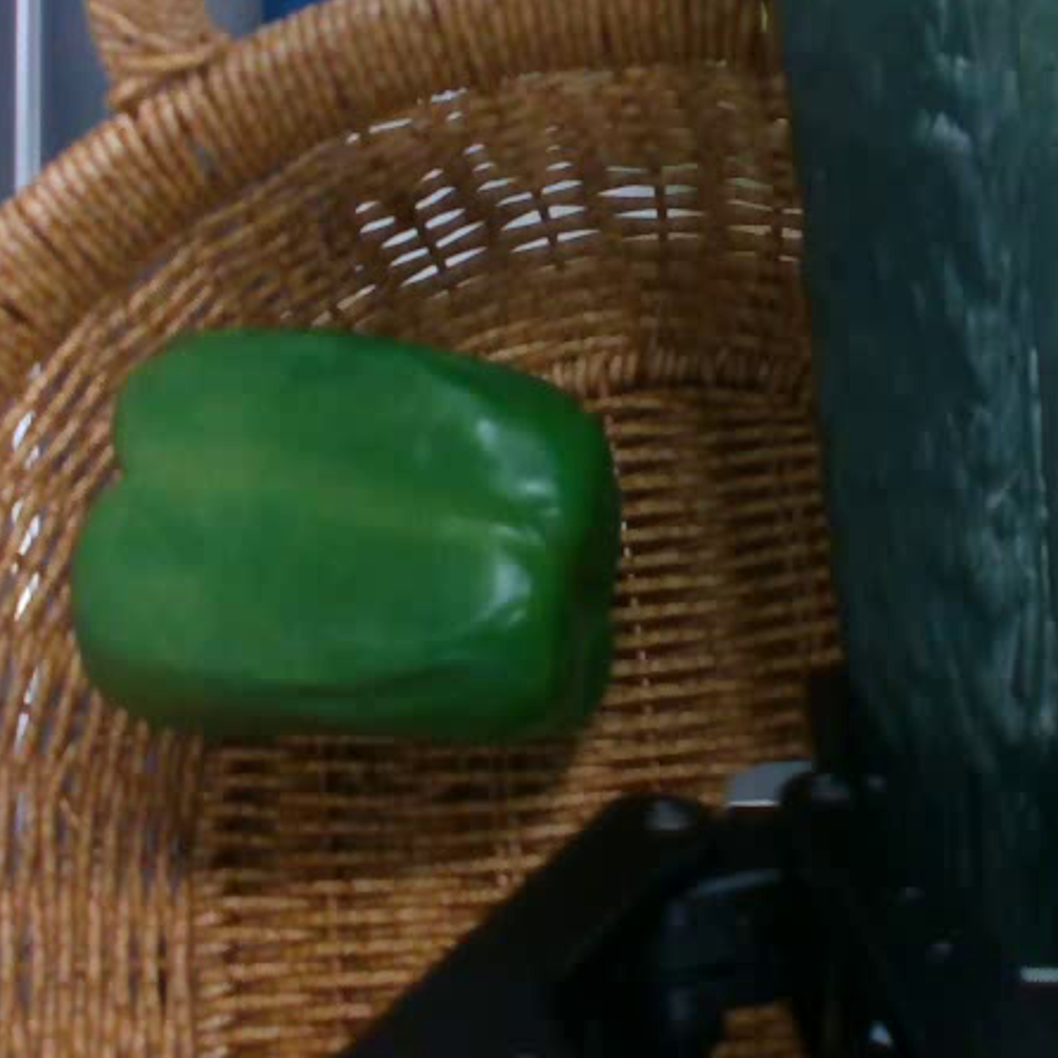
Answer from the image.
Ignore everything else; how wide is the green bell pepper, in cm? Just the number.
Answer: 8.4
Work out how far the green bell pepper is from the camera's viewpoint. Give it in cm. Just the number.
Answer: 21.7
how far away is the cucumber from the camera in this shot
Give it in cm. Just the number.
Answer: 14.6
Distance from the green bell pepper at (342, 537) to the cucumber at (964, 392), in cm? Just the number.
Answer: 11.0
